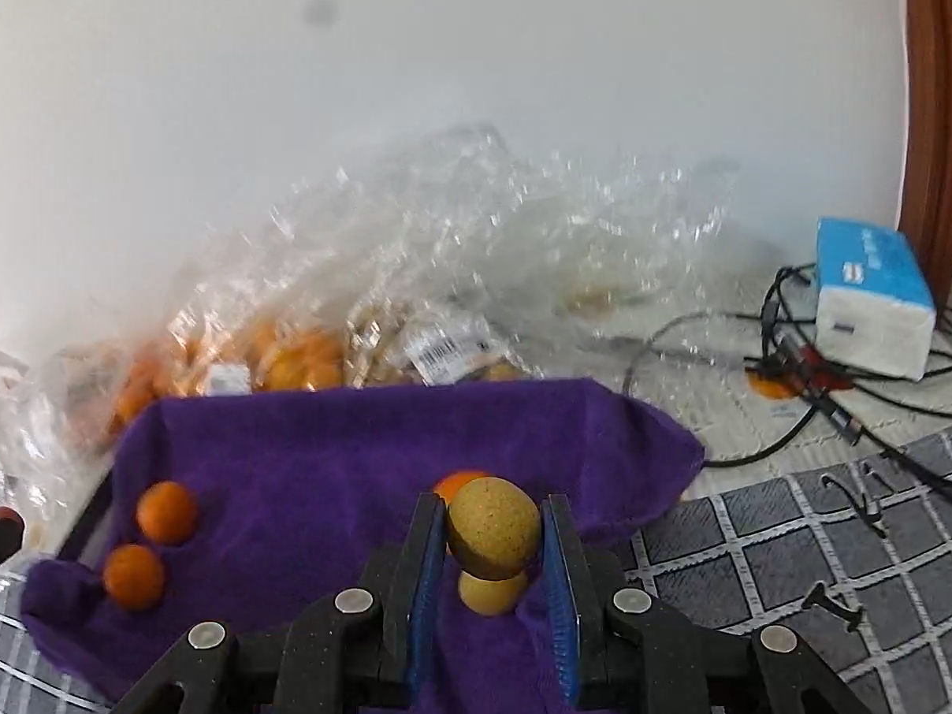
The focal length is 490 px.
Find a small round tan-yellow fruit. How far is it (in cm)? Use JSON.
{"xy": [493, 518], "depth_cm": 10.9}
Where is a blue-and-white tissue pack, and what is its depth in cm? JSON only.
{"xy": [875, 306], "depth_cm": 23.4}
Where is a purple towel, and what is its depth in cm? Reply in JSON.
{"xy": [301, 483], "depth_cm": 26.9}
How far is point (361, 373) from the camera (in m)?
0.300
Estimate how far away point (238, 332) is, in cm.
34.9
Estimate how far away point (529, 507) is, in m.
0.114
